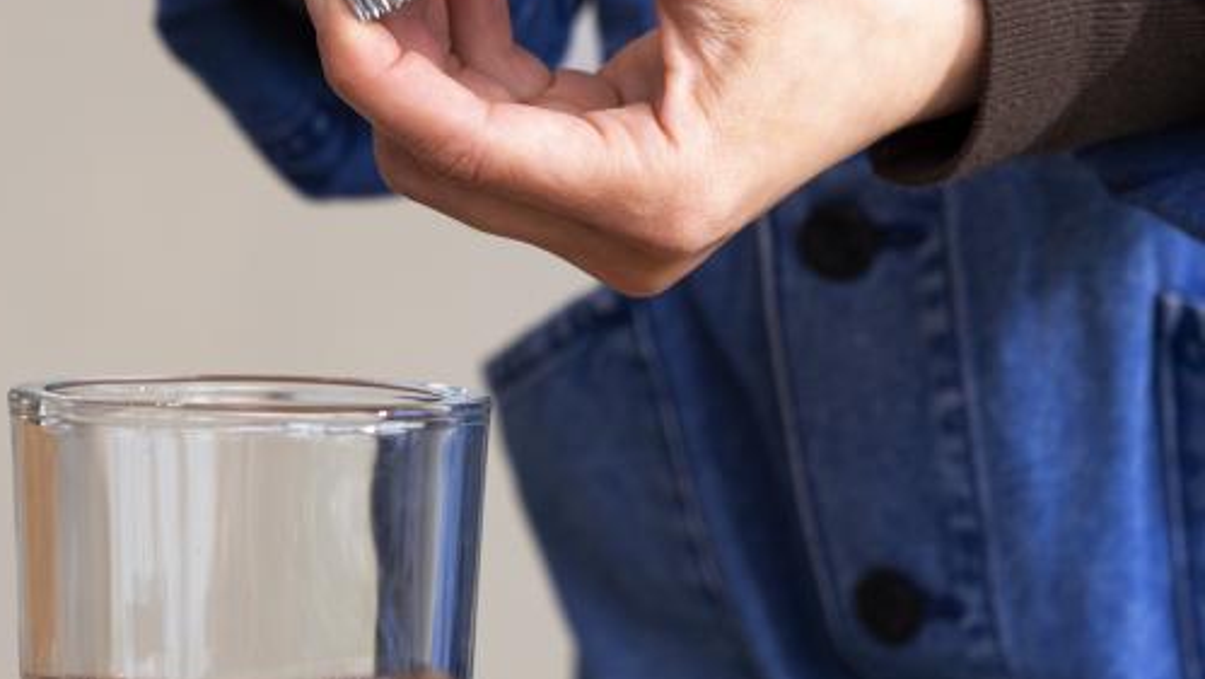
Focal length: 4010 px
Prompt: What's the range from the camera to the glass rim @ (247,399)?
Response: 85.8 centimeters

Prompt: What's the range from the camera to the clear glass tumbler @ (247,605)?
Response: 82.2 centimeters

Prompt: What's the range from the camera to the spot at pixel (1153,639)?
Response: 107.3 centimeters

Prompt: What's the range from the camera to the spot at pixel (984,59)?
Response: 91.5 centimeters

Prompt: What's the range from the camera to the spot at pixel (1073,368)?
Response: 106.8 centimeters

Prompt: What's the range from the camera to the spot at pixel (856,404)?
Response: 110.7 centimeters

